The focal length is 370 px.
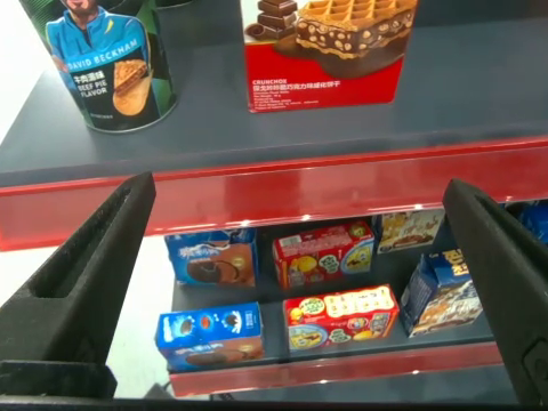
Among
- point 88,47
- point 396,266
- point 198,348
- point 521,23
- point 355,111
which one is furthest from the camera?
point 396,266

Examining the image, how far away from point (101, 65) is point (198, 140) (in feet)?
0.220

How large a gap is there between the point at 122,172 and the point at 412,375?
52.4 centimetres

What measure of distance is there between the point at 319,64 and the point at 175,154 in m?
0.101

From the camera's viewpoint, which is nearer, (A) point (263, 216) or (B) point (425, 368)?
(A) point (263, 216)

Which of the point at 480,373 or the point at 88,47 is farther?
the point at 480,373

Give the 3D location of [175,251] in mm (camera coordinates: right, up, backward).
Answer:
(-149, -70, -559)

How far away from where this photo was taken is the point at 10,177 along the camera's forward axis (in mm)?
219

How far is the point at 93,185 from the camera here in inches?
8.50

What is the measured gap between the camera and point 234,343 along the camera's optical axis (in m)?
0.471

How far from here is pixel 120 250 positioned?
98mm

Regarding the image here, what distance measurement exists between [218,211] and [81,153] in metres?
0.092

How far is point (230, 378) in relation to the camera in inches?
20.73

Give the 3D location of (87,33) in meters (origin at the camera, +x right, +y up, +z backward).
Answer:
(-0.097, 0.089, -0.193)

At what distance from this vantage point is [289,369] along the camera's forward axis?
0.525 meters

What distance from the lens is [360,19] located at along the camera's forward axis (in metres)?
0.202

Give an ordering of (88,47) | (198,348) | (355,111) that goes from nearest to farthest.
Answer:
1. (88,47)
2. (355,111)
3. (198,348)

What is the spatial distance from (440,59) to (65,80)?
0.844ft

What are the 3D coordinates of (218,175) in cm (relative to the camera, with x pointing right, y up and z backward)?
(-3.2, 1.7, -21.9)

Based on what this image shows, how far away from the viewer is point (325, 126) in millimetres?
237

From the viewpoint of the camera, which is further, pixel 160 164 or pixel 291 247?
pixel 291 247

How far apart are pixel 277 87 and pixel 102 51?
10.1cm

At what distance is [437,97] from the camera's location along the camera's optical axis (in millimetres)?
251
